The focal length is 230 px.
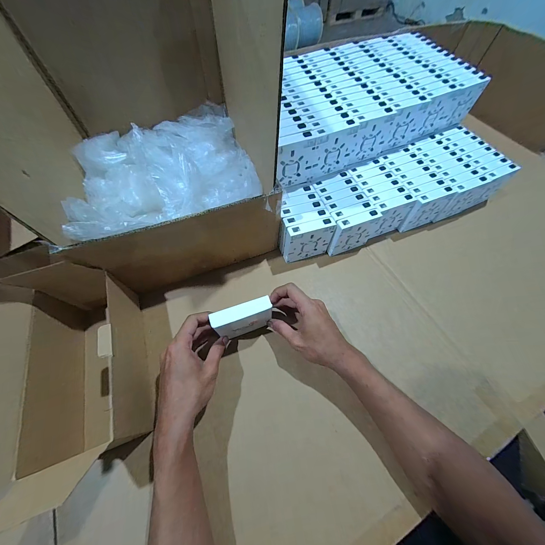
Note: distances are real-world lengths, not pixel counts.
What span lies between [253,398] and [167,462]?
0.434 ft

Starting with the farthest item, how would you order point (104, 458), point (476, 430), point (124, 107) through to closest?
1. point (124, 107)
2. point (476, 430)
3. point (104, 458)

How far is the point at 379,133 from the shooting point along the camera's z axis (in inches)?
17.37

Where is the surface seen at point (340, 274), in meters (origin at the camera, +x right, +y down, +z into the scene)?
(0.131, 0.004, 0.452)

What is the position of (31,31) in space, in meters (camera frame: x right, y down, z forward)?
(-0.325, -0.325, 0.314)

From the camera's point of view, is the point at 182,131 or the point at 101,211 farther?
the point at 182,131

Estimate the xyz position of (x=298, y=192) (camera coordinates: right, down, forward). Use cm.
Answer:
(4.9, -15.0, 43.5)

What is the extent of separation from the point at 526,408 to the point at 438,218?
0.36m

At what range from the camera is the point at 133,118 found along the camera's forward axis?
0.44 meters

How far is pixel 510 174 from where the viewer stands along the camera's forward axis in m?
0.48

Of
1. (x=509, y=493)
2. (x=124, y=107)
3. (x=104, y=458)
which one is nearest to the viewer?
(x=509, y=493)

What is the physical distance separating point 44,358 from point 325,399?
37.4cm

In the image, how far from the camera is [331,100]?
42.5 centimetres

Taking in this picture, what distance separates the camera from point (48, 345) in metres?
0.30

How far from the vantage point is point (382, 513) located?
28.4cm

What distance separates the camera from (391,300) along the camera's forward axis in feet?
1.39

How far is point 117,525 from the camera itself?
275 mm

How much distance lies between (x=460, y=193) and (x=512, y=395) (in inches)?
14.08

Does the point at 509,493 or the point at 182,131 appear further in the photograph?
the point at 182,131

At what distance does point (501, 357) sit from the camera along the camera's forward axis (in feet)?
1.24

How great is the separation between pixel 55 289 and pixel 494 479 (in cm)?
59.9

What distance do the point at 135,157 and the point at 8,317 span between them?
28.4cm
